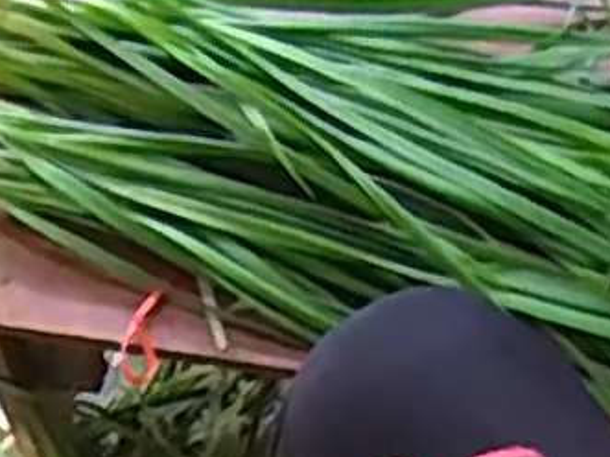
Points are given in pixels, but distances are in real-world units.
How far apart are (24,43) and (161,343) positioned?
0.157 metres

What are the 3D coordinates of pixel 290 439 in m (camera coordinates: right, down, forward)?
(-0.006, 0.081, 0.469)

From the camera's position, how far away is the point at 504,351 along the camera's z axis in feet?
1.421

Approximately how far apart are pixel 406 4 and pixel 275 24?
3.47 inches

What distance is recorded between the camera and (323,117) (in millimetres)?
570

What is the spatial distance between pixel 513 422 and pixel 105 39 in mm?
279

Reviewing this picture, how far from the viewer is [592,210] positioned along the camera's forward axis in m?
0.573

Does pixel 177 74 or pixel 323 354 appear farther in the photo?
pixel 177 74

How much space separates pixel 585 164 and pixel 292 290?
15.4cm

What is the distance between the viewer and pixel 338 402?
452mm

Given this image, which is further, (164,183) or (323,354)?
(164,183)

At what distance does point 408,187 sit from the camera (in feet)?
1.846

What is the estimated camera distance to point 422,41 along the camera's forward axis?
63.9 cm

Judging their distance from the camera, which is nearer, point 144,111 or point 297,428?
point 297,428

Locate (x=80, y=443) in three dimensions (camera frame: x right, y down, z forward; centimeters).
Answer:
(-13.7, 13.1, 75.4)

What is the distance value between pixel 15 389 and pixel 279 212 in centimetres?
21.2

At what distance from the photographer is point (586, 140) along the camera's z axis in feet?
1.964

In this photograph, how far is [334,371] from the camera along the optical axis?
0.455 meters

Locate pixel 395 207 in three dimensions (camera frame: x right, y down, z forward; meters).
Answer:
(0.041, -0.009, 0.553)

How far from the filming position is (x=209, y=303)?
0.583m

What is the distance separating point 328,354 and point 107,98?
205mm
